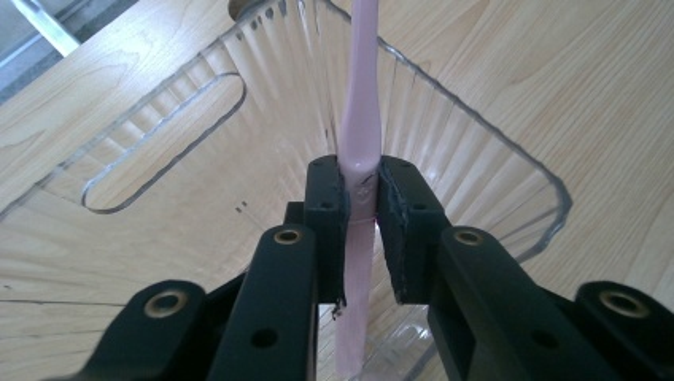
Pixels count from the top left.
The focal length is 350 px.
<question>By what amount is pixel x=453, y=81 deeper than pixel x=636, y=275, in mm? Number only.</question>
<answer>50</answer>
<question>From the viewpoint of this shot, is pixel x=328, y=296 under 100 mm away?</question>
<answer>Yes</answer>
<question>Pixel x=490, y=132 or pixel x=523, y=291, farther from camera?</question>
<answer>pixel x=490, y=132</answer>
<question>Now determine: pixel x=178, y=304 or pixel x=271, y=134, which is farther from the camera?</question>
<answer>pixel x=271, y=134</answer>
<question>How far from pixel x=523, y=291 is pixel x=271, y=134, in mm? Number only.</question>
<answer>178</answer>
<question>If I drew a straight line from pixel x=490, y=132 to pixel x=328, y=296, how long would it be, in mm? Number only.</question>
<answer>157</answer>
